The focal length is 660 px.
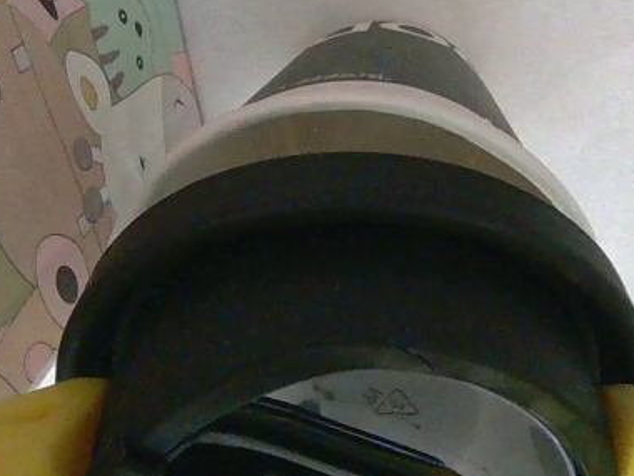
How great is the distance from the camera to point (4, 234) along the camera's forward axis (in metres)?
0.119

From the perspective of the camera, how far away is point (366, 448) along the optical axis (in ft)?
0.263

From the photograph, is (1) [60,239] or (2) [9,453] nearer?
(2) [9,453]

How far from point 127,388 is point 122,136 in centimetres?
9.9

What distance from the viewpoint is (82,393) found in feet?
0.290

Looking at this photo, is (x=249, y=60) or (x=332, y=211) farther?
(x=249, y=60)

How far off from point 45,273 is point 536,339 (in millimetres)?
96

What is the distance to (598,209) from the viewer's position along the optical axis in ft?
0.713

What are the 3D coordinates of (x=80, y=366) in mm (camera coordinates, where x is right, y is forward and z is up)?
(-32, 92, -17)

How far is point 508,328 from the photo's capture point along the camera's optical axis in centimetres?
7.2

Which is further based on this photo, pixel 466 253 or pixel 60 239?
pixel 60 239

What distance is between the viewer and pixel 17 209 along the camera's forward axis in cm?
12.3

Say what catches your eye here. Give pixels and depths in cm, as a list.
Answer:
- takeout coffee (352, 281): 7.2 cm

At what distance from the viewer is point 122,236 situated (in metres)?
0.086

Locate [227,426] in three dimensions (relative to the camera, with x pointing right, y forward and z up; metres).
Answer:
(-0.010, 0.075, -0.021)

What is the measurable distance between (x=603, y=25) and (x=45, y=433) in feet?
0.589

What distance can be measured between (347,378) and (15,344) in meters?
0.074

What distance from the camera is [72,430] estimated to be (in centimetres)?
8.1
